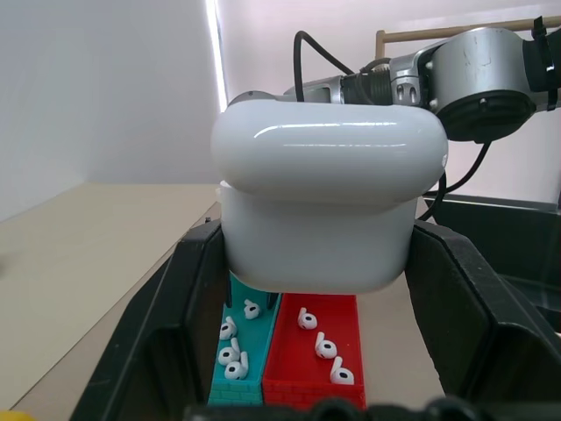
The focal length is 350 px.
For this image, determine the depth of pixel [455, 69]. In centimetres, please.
Roughly 24.1cm
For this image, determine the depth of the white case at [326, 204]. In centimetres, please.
Roughly 8.2cm
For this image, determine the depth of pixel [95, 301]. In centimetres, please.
Roughly 36.9cm
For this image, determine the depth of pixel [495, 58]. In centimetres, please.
Roughly 23.0cm
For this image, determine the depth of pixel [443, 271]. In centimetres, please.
Roughly 7.4cm
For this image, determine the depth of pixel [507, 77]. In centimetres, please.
Roughly 22.9cm
